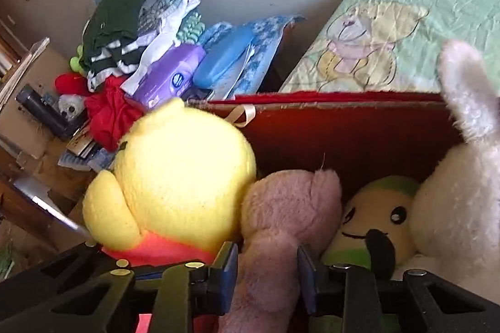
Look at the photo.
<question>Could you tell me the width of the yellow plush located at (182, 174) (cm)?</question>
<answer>8.6</answer>
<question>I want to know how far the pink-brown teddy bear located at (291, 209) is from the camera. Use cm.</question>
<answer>18.9</answer>
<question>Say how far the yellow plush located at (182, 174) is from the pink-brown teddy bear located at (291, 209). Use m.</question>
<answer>0.066</answer>
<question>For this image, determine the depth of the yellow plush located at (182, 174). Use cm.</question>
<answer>19.4</answer>
